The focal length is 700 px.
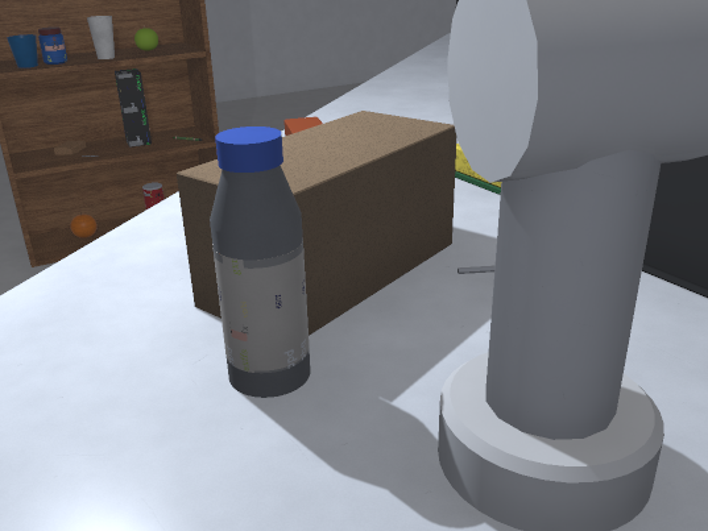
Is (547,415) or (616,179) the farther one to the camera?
(547,415)

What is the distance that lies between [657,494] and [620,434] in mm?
41

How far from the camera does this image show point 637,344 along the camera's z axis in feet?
1.283

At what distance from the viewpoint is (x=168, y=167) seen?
2.399m

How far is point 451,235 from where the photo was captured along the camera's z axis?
51.2 centimetres

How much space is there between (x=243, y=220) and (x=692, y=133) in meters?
0.182

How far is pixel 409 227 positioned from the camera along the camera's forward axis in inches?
18.20

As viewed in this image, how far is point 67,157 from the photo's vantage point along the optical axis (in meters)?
2.091

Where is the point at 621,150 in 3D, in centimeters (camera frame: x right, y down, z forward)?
(8.3, -3.5, 21.9)

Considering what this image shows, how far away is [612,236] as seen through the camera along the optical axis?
232 millimetres

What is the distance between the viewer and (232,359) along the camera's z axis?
0.350m

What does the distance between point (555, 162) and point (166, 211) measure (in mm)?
436

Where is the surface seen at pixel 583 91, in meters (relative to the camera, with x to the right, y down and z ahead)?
(0.064, -0.049, 0.198)

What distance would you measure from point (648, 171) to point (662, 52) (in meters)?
0.041

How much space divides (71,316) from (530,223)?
0.308 meters

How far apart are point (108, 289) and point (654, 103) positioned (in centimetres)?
36.6

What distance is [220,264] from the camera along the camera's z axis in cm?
32.8

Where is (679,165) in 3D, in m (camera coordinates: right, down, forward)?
(0.185, -0.057, 0.402)

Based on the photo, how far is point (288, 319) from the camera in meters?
0.338

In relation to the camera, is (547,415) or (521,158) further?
(547,415)
